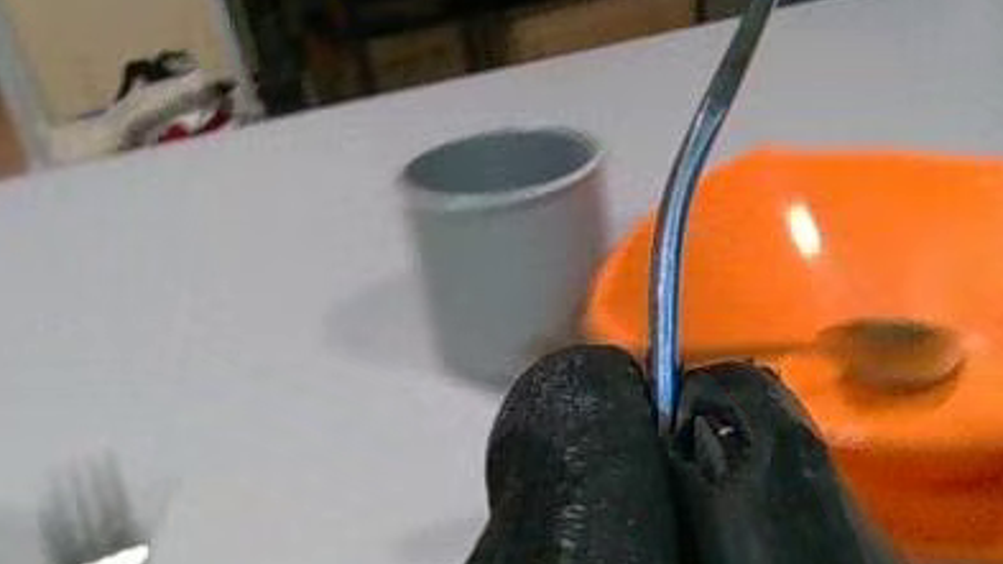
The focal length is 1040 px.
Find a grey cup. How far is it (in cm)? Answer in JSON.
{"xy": [506, 205], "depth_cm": 33.3}
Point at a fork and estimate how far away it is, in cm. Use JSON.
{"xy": [98, 549], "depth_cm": 31.4}
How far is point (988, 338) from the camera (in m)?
0.340
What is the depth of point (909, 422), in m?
0.313
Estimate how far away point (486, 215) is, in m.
0.335
